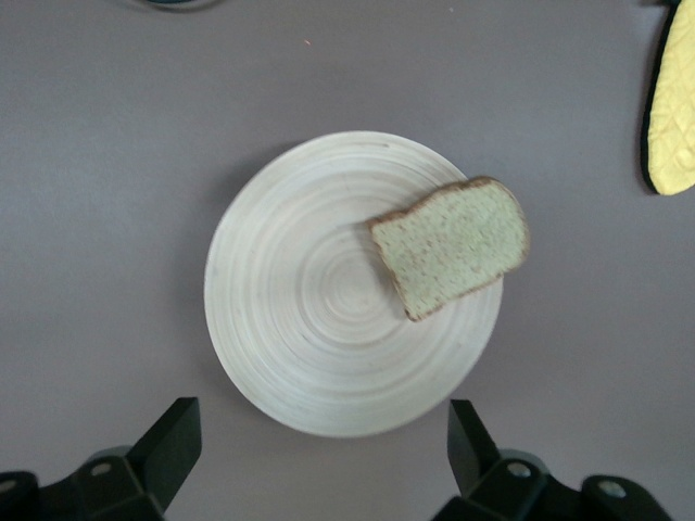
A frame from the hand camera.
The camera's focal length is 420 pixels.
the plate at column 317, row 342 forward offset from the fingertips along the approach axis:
0.26 m
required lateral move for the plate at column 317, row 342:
Left
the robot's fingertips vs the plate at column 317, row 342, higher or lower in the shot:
Lower
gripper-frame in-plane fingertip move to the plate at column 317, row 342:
Left by 0.02 m / down by 0.04 m
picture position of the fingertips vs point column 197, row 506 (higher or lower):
Higher
